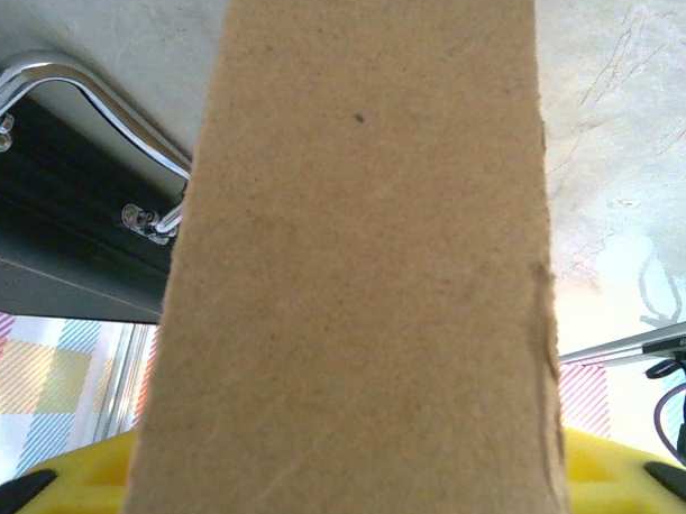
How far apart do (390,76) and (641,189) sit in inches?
7.18

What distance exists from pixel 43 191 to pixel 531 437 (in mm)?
197

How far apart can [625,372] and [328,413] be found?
853 mm

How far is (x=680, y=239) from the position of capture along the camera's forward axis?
241 mm

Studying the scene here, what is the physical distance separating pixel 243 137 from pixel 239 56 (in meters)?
0.014

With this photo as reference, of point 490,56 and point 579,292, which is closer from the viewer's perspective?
point 490,56

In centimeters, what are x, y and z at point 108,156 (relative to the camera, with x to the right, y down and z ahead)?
(-11.5, -4.9, 21.3)

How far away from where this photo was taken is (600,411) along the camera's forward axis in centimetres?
71.8

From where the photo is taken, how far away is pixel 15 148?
0.166 metres

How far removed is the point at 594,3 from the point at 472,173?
9.0cm

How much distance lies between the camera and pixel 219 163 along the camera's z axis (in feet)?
0.203

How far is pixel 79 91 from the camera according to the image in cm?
17.1

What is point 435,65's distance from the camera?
2.60 inches

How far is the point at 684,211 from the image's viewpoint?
8.36 inches

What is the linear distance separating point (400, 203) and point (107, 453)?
59 mm

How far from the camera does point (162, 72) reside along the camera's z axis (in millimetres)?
158

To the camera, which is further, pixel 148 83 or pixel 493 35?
pixel 148 83

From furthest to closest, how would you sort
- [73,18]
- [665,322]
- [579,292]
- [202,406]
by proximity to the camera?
1. [665,322]
2. [579,292]
3. [73,18]
4. [202,406]

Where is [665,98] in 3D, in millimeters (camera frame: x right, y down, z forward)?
(105, -52, 143)

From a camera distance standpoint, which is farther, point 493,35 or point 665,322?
point 665,322

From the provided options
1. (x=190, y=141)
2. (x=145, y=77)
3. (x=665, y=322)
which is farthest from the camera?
(x=665, y=322)

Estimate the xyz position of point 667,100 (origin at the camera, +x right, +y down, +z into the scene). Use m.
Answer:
(0.107, -0.051, 0.144)

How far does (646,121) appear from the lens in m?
0.155
